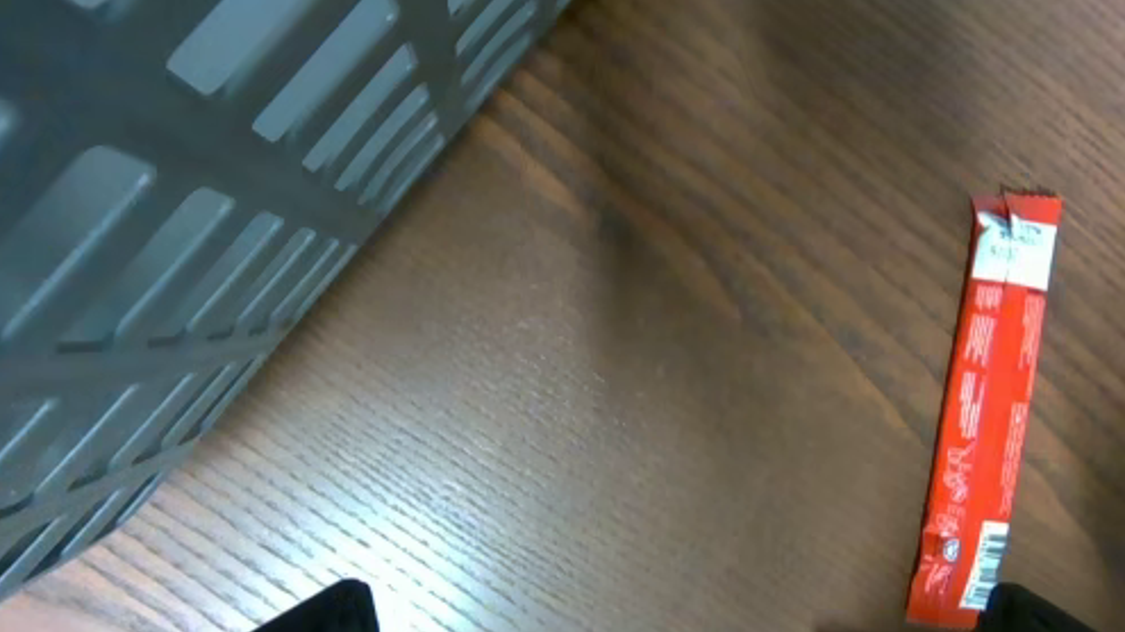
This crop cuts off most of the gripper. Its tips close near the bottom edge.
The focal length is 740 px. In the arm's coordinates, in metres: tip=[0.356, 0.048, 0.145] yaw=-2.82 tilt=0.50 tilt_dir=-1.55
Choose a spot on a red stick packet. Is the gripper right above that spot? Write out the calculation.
Red stick packet: at (1017, 217)
Spot straight below the gripper: (593, 472)
Gap right in the picture ~ 0.148 m
Gap up in the picture ~ 0.091 m
Picture right, in the arm's axes = (cos(yaw), sin(yaw)) = (cos(-2.82), sin(-2.82)) = (-0.949, -0.316)
Picture up, in the arm's axes = (-sin(yaw), cos(yaw)) = (0.316, -0.949)
Move = gap right * picture right + gap up * picture up = 0.148 * (-0.949, -0.316) + 0.091 * (0.316, -0.949) = (-0.112, -0.133) m
New position = tip + move = (0.356, 0.048) + (-0.112, -0.133) = (0.244, -0.085) m
Distance to move = sqrt((-0.112)**2 + (-0.133)**2) = 0.174 m
Lined up (within 0.02 m)? 0.174 >= 0.02, so no
